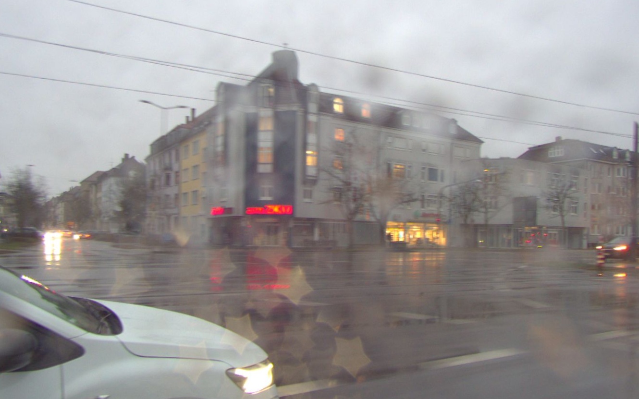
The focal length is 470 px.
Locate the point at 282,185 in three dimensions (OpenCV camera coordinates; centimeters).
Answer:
(-372, -132, 4728)

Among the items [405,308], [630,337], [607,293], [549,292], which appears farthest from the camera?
[549,292]

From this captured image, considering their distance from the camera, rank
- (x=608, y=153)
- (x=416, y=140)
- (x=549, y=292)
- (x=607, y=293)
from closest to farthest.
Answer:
1. (x=607, y=293)
2. (x=549, y=292)
3. (x=416, y=140)
4. (x=608, y=153)

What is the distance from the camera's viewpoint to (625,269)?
2132 centimetres

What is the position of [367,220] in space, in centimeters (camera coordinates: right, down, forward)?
(545, 238, 5526)

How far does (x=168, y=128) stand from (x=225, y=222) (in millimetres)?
28152

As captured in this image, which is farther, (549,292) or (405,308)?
(549,292)

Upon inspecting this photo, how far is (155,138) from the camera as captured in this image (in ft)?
100

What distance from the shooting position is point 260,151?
1876 inches

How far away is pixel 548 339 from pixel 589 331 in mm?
19655

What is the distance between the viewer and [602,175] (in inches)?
3018

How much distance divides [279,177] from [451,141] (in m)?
27.4

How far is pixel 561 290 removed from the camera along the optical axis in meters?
25.3

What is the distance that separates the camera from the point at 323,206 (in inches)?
1992

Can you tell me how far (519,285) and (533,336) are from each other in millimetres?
2628

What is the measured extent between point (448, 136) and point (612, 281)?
43.8 meters

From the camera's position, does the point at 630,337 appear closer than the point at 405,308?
Yes

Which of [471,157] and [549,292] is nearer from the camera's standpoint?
[549,292]

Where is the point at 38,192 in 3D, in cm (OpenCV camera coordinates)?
(-3260, -87, 5274)

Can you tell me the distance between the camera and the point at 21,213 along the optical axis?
172 ft

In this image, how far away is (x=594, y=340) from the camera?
7.09m

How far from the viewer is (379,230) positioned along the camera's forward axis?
5614 centimetres

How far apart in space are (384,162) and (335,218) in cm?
956
